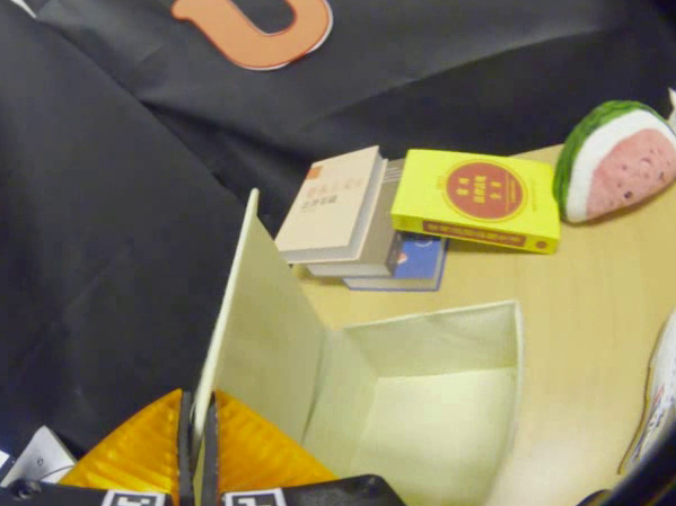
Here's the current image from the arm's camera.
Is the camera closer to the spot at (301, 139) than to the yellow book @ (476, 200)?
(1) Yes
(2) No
2
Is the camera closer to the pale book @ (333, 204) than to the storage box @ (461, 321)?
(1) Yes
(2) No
2
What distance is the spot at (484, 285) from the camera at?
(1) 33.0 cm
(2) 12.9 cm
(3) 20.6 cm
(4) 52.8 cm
4
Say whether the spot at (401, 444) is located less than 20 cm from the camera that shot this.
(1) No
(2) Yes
1
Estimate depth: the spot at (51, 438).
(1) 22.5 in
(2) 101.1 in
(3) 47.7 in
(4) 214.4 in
1
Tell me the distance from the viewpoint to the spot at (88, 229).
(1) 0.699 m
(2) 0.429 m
1
